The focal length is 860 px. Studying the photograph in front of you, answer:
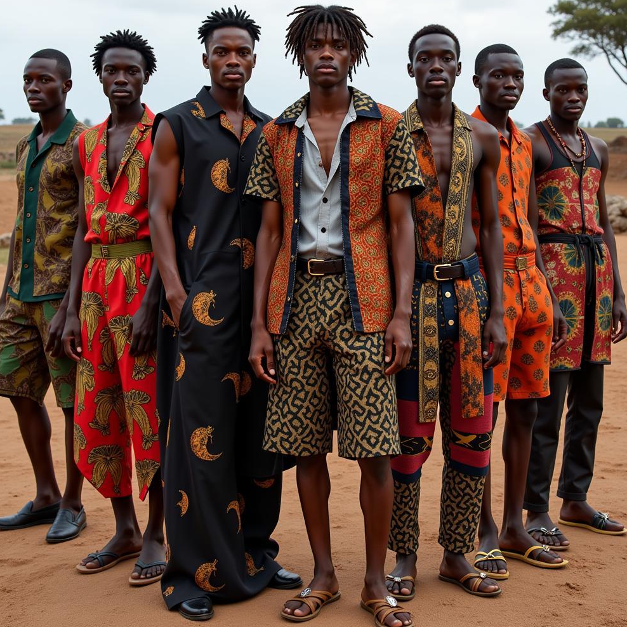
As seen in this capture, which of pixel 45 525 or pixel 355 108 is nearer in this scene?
pixel 355 108

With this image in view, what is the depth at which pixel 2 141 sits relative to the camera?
62.2m

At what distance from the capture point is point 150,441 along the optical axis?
161 inches

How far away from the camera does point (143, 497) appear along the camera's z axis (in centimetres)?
408

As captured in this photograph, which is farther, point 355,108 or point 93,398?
point 93,398

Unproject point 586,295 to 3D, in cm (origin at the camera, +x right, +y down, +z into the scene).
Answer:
(147, -10, 466)

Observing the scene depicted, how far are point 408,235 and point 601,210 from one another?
1.79 metres

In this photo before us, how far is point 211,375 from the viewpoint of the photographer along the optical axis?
3.73 meters

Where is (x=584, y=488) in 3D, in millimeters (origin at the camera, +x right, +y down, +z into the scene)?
(1521, 984, 4839)

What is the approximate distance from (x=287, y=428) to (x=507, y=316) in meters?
1.25

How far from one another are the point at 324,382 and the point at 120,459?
1.35 m

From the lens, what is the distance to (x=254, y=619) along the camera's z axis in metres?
3.60

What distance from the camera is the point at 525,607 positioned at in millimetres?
3700

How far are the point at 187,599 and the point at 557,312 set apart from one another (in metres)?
2.27

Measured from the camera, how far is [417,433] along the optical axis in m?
3.73

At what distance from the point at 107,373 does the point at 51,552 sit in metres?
1.07

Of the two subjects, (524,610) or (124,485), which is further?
(124,485)

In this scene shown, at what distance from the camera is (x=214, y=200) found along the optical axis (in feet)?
12.4

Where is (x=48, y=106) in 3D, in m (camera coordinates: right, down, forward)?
(-1.48, -1.15, 4.80)

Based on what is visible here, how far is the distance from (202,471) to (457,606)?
1236 millimetres

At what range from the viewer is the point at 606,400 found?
7614 millimetres
